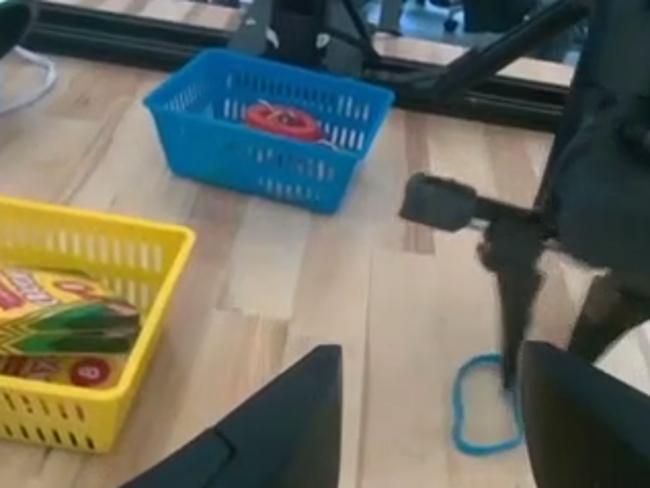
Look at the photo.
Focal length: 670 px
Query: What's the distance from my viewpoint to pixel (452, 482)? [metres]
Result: 0.307
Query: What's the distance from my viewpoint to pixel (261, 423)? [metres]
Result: 0.075
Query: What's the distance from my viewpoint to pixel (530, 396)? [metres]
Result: 0.098
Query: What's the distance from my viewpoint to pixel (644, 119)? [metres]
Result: 0.276
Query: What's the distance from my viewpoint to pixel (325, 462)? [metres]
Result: 0.085
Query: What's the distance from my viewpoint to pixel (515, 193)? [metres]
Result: 0.523
